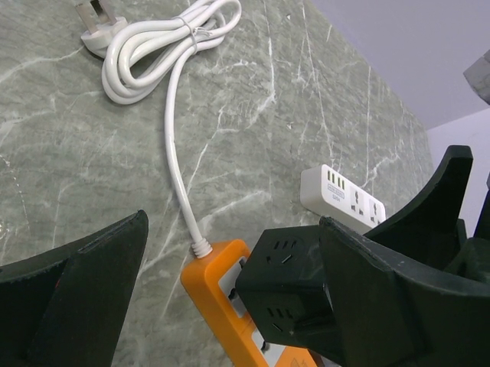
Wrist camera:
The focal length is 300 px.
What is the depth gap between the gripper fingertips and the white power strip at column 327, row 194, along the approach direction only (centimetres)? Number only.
12.9
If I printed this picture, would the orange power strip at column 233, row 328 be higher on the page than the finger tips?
no
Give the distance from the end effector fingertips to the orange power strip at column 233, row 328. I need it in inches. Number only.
4.3
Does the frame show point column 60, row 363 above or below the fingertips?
below
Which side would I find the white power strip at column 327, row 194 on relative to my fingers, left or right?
right
